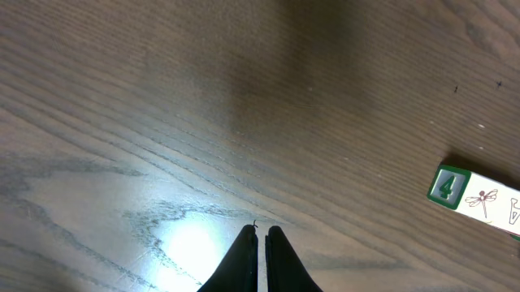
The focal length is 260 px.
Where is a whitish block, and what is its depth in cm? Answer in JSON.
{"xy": [468, 193], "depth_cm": 17.9}
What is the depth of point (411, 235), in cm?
21.2
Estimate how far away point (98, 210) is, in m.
0.178
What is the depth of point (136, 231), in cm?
18.3
